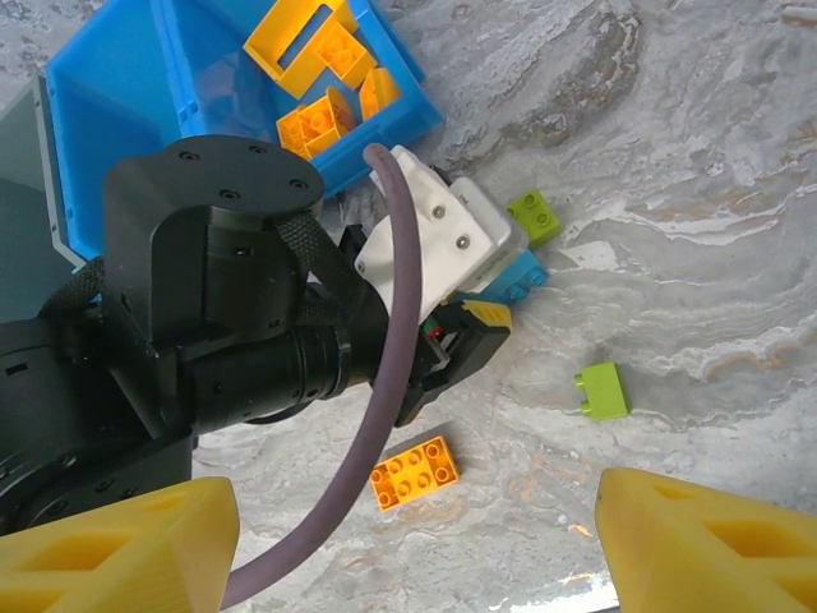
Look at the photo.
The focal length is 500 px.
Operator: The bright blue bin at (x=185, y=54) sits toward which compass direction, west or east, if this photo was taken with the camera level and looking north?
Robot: west
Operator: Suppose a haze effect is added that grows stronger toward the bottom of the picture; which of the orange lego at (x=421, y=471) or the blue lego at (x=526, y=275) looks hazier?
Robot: the orange lego
